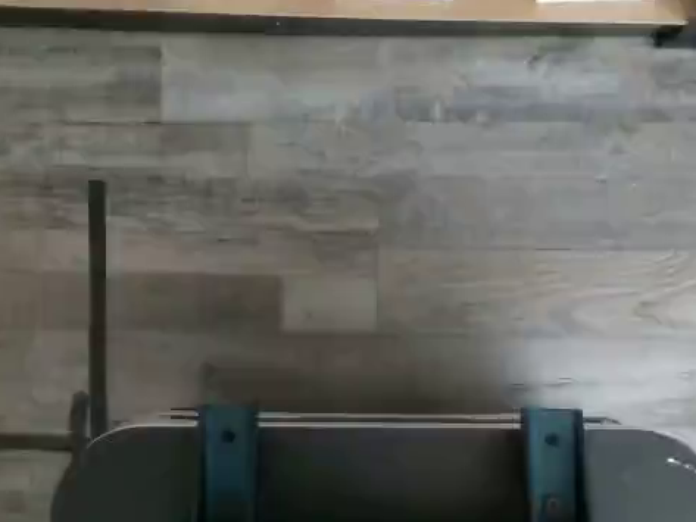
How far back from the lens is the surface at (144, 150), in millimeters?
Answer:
995
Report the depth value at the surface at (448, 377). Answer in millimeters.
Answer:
979
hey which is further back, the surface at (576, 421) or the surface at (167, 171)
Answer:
surface at (167, 171)
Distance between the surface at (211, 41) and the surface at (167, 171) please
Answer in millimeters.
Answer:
153
